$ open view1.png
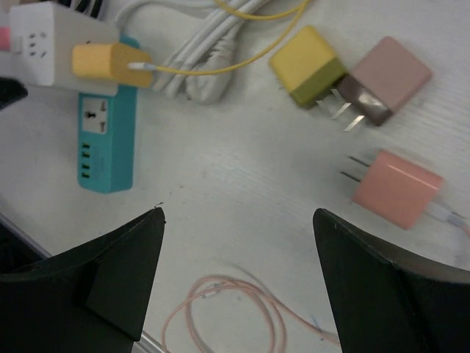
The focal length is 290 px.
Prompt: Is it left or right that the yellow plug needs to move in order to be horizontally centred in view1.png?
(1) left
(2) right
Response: (2) right

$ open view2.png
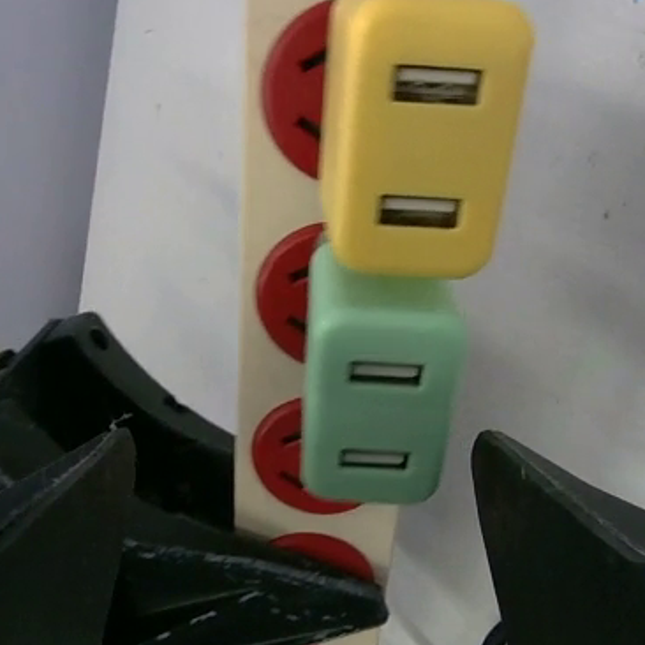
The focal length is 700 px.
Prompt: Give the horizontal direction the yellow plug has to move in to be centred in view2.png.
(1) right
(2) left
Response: (2) left

